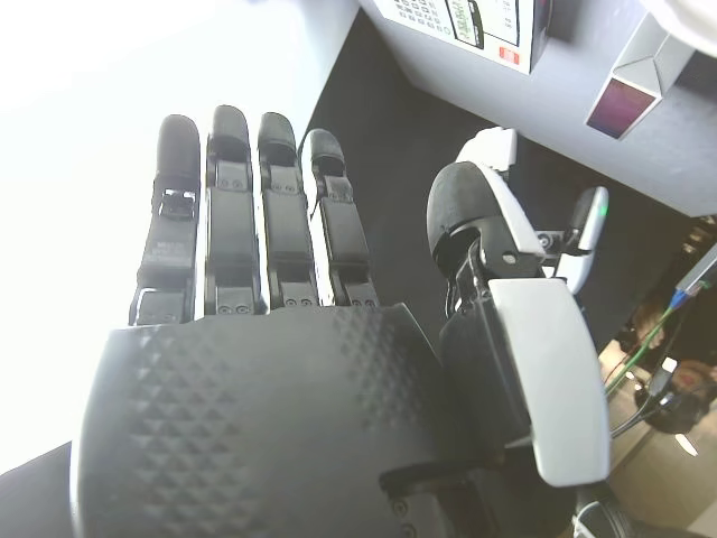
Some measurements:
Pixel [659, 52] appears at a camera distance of 9.5 in.
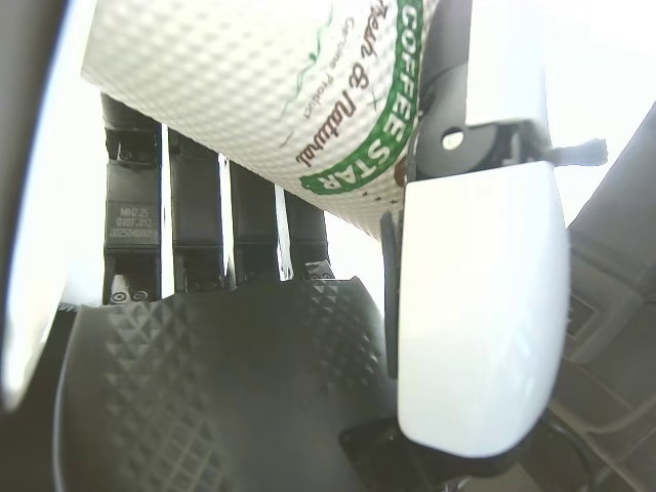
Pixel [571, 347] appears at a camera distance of 76.4 in.
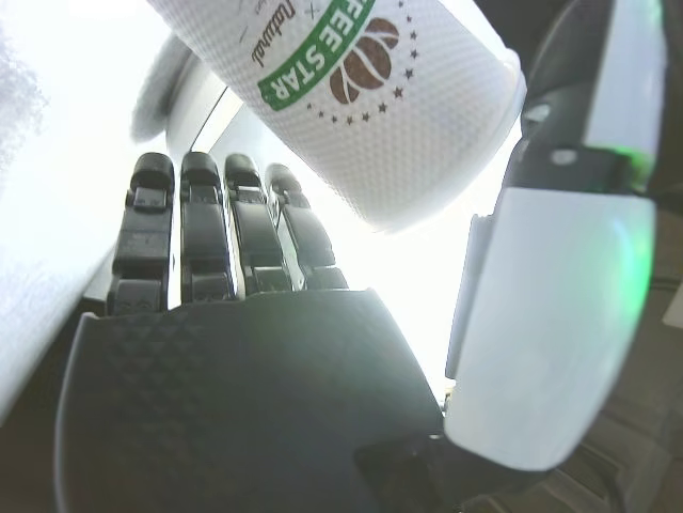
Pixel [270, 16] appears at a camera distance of 3.6 in.
